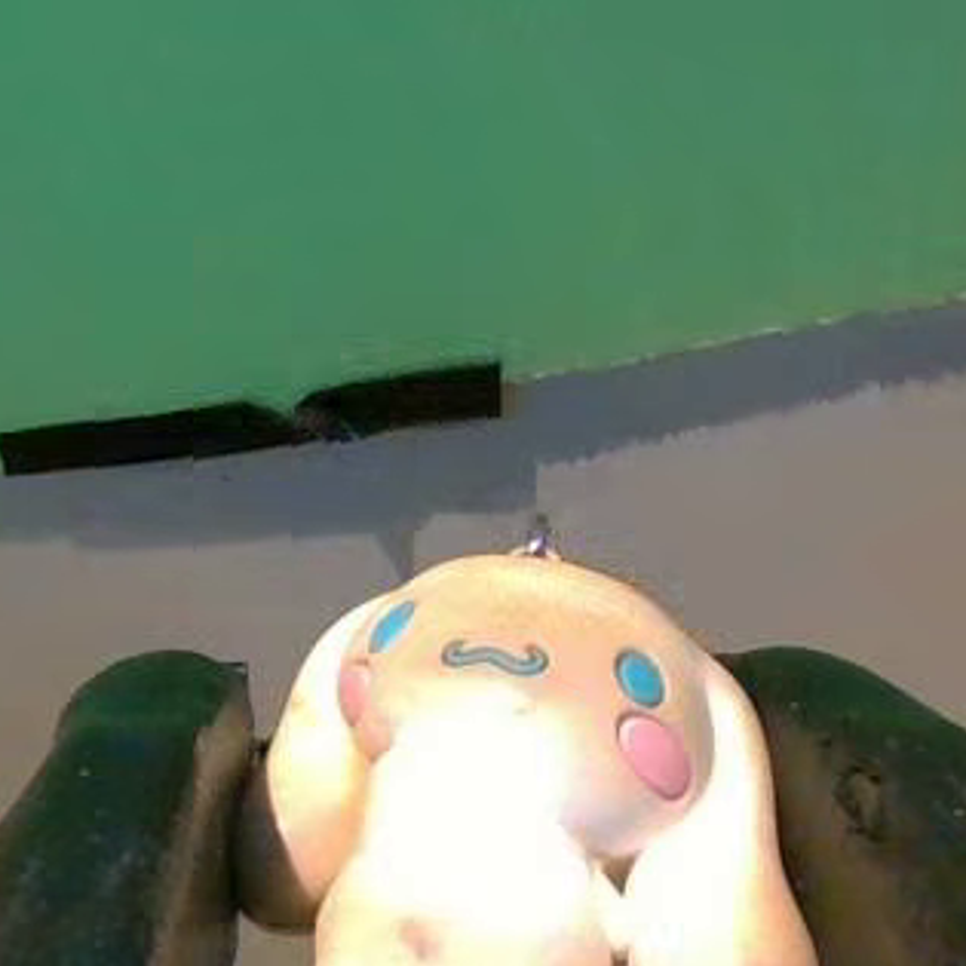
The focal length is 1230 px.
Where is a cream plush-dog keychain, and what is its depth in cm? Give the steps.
Location: (516, 792)
Edge pixels: (243, 904), (766, 773)
Apparent span = sqrt((766 - 243)**2 + (904 - 773)**2) = 539 px
Physical span ~ 3.7 cm
Distance = focal length * physical span / apparent span = 1230 * 3.7 / 539 = 8.4 cm
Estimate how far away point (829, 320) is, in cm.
27.4
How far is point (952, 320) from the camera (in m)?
0.271
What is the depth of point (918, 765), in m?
0.074
